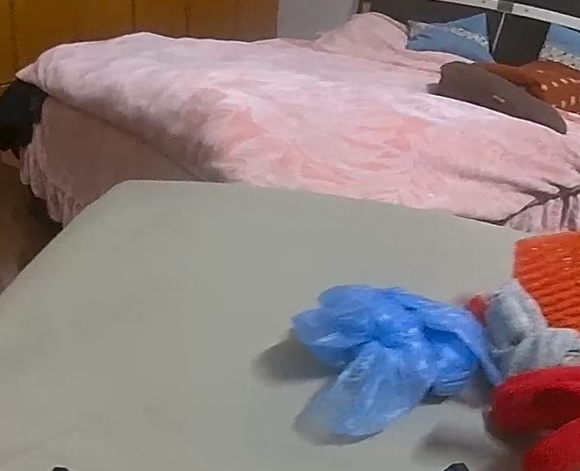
Input: depth from camera for the grey table located at column 132, row 335
No need to be exact.
Output: 25 cm.
Input: What is the depth value of the point at column 355, row 286? No need to be exact.
Output: 23 cm.
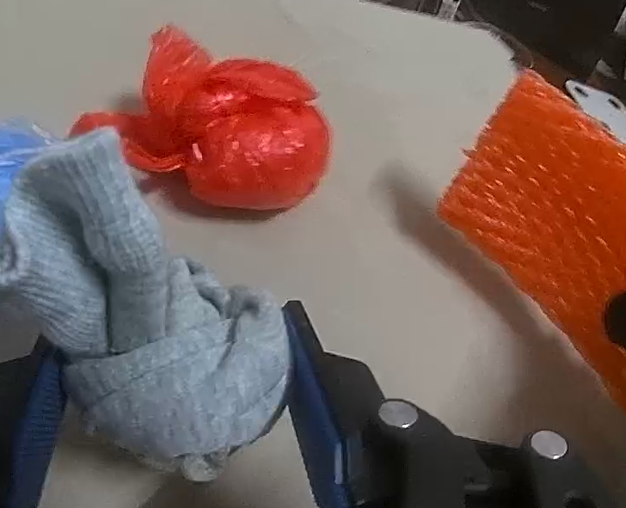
Input: depth from camera for the knotted grey sock located at column 142, row 325
No need to be exact.
Output: 9 cm.
Input: What is the depth value of the point at column 434, row 192? No need to be exact.
Output: 23 cm.
